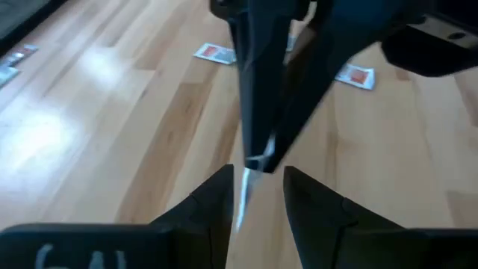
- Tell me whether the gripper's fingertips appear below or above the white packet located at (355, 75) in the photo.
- below
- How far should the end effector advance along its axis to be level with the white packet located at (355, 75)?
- 19.8 centimeters
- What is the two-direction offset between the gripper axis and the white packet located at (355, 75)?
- right: 12.6 centimeters, up: 2.6 centimeters
